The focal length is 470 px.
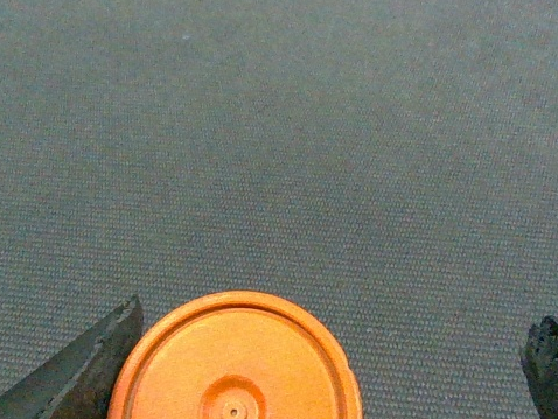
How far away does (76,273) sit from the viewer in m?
0.188

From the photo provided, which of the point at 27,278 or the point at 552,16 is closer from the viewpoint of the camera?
the point at 27,278

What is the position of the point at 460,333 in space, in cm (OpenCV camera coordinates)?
(6.6, 4.5, 17.0)

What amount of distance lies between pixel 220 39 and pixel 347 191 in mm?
134

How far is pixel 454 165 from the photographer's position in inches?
8.53

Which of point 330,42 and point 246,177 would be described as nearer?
point 246,177

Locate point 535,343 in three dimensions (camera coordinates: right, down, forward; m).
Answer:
(0.055, 0.029, 0.101)

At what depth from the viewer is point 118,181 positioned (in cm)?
21.5

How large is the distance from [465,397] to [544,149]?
12.8 cm

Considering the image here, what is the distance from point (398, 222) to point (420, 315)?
0.138 ft

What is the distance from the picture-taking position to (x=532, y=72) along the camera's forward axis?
0.840 feet

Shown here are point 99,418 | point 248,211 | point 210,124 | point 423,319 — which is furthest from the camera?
point 210,124

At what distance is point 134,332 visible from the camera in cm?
9.4

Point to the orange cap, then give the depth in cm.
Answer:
(232, 404), 8.3 cm

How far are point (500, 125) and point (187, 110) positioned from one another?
0.515 feet

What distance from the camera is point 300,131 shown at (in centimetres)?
23.1

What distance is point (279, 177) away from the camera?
0.702ft

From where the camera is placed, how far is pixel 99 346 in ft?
0.264
